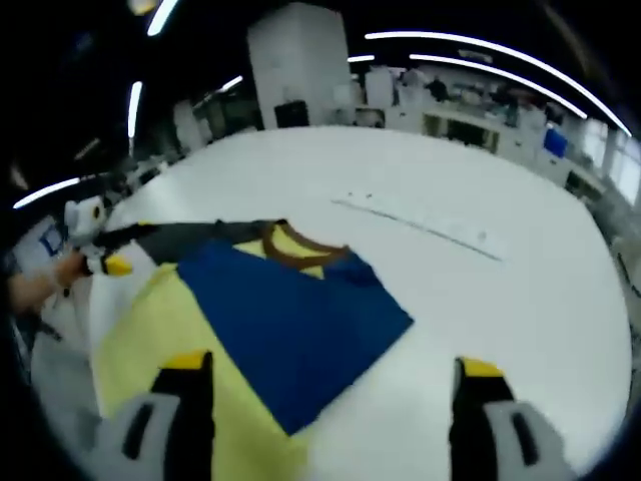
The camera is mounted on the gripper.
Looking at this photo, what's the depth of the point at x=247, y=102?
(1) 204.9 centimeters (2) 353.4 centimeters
(2) 353.4 centimeters
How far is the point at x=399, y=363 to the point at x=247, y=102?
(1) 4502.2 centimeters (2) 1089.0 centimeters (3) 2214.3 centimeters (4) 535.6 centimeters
(4) 535.6 centimeters
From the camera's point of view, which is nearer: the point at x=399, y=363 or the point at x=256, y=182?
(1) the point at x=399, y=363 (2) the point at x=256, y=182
(1) the point at x=399, y=363
